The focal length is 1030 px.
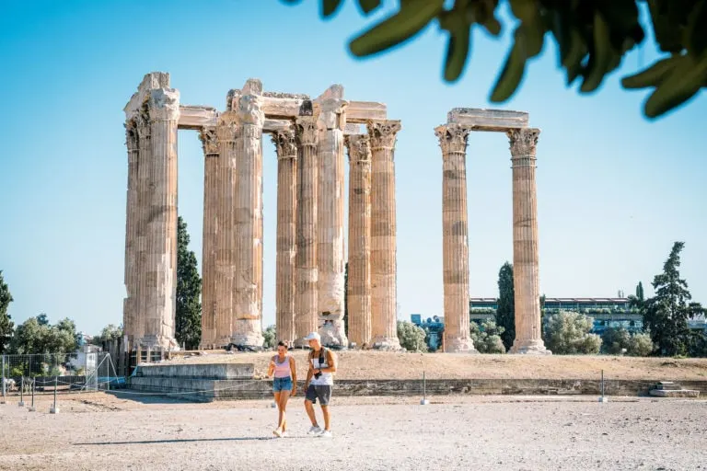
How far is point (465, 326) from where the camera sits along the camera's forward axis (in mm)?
47156

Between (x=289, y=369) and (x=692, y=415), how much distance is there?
34.3 feet

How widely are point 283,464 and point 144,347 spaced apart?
91.7 feet

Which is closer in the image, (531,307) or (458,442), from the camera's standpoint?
(458,442)

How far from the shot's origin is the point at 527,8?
2469 millimetres

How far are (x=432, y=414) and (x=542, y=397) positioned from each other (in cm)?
921

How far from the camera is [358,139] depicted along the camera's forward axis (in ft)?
159

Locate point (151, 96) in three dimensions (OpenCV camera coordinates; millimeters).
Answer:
(-8167, -5637, 41812)

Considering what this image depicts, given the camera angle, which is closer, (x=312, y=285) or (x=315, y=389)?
(x=315, y=389)

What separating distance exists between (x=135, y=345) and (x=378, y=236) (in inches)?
482

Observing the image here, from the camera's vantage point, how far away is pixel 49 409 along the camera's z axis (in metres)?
26.7

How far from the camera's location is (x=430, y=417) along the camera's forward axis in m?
22.6

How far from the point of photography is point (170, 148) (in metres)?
42.1

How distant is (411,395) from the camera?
1259 inches

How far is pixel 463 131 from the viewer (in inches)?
1898

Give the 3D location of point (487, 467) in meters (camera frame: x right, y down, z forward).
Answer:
(1.67, 2.90, 12.91)

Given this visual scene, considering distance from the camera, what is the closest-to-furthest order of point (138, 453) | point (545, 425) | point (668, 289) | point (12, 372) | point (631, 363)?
point (138, 453)
point (545, 425)
point (631, 363)
point (12, 372)
point (668, 289)

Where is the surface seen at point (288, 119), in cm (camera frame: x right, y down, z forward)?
(-285, -511, 4538)

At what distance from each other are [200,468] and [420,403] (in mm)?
16229

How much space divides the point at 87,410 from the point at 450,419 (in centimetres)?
1015

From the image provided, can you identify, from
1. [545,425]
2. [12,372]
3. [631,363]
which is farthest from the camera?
[12,372]

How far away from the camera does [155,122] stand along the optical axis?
41969 mm

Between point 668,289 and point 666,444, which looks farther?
point 668,289
